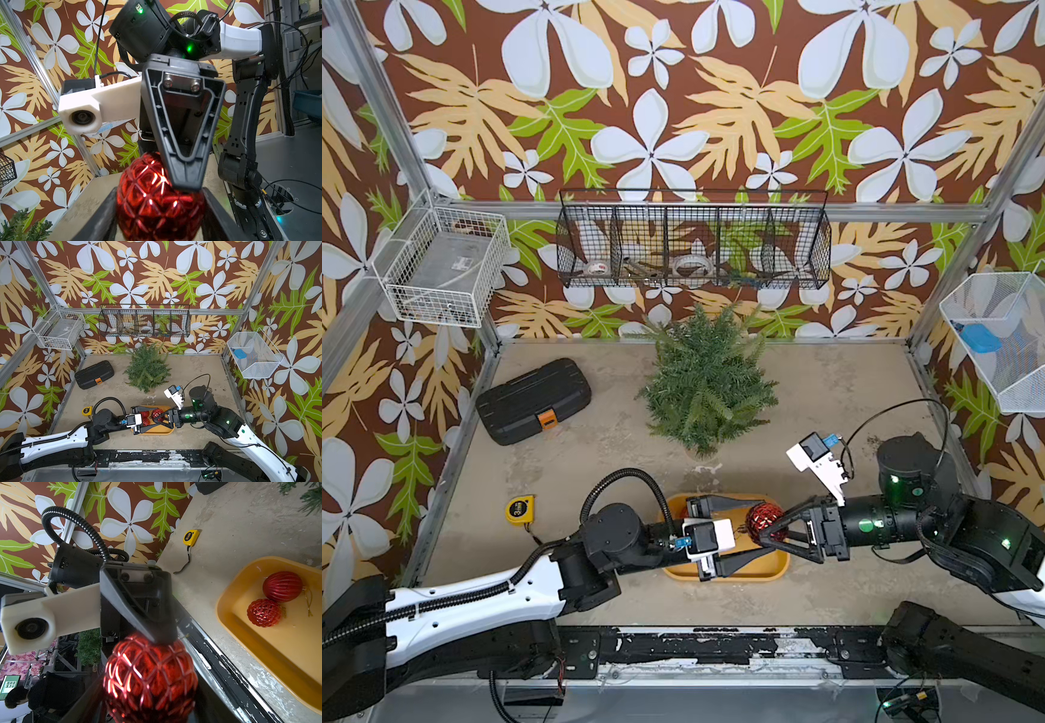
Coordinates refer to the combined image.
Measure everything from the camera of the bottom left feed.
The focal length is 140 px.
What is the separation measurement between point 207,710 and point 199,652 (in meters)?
0.367

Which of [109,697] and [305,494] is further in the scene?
[305,494]

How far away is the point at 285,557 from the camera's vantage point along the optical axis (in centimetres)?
33.0

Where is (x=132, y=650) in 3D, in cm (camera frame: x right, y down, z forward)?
(-1.6, 2.5, 7.5)

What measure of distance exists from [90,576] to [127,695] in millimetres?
160

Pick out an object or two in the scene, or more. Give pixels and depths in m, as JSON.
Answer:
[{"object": "yellow tray", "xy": [228, 598], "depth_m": 0.357}]

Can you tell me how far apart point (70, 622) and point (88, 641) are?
742 millimetres

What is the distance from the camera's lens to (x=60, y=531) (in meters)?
0.508

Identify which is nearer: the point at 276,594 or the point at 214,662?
the point at 276,594

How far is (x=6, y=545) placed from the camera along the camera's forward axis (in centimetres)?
45.4

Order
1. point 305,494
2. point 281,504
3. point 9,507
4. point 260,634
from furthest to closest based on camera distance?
point 9,507 > point 281,504 > point 260,634 > point 305,494

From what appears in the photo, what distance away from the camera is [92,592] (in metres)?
0.125

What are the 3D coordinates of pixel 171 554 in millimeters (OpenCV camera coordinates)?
(47, -208, 639)

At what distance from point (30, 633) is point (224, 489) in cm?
65.6

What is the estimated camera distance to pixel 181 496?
2.171 ft

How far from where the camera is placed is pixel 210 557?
1.570 feet

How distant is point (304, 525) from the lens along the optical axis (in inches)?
12.59

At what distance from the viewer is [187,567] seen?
0.547 meters
